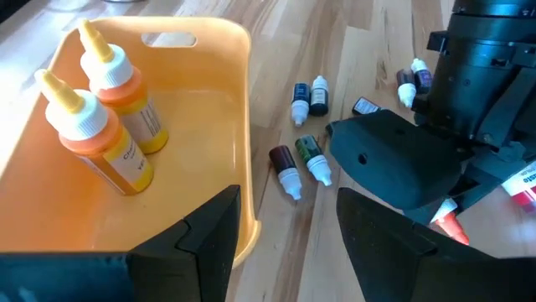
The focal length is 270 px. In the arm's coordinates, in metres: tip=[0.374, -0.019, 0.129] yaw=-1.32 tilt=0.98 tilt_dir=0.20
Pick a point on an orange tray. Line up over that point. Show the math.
Orange tray: at (65, 214)
Where the gripper would land: (272, 270)
Error right in the image ≈ -0.149 m
Error up in the image ≈ 0.029 m
Image right, in the arm's axes = (cos(yaw), sin(yaw)) = (cos(-1.32), sin(-1.32)) = (0.248, -0.969)
Image up, in the arm's axes = (-sin(yaw), cos(yaw)) = (0.969, 0.248)
Move = error right · image right + error up · image up = -0.149 · (0.248, -0.969) + 0.029 · (0.969, 0.248) = (-0.009, 0.152) m
Goal = tip + move = (0.374, -0.019) + (-0.009, 0.152) = (0.365, 0.133) m
Distance to move = √((-0.009)² + 0.152²) = 0.152 m
Lined up before the move (within 0.02 m)? 0.152 ≥ 0.02, so no
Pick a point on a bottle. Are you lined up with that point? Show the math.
Bottle: at (95, 137)
Where the gripper would land: (272, 270)
Error right in the image ≈ -0.113 m
Error up in the image ≈ 0.054 m
Image right, in the arm's axes = (cos(yaw), sin(yaw)) = (cos(-1.32), sin(-1.32)) = (0.248, -0.969)
Image up, in the arm's axes = (-sin(yaw), cos(yaw)) = (0.969, 0.248)
Move = error right · image right + error up · image up = -0.113 · (0.248, -0.969) + 0.054 · (0.969, 0.248) = (0.024, 0.123) m
Goal = tip + move = (0.374, -0.019) + (0.024, 0.123) = (0.398, 0.104) m
Distance to move = √(0.024² + 0.123²) = 0.125 m
Lined up (within 0.02 m)? 0.125 ≥ 0.02, so no
